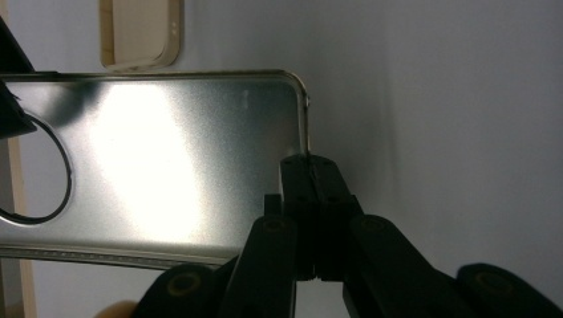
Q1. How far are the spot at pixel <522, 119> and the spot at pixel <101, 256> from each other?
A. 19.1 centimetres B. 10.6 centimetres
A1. A

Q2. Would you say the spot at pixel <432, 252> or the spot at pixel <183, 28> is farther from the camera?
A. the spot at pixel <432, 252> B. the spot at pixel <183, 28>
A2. B

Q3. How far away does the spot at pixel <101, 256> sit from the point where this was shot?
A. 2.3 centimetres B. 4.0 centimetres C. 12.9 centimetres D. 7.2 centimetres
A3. C

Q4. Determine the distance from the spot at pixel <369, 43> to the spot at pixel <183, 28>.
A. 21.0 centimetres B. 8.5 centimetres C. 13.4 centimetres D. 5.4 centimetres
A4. C

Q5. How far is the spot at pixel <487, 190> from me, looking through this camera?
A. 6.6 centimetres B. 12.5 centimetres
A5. B

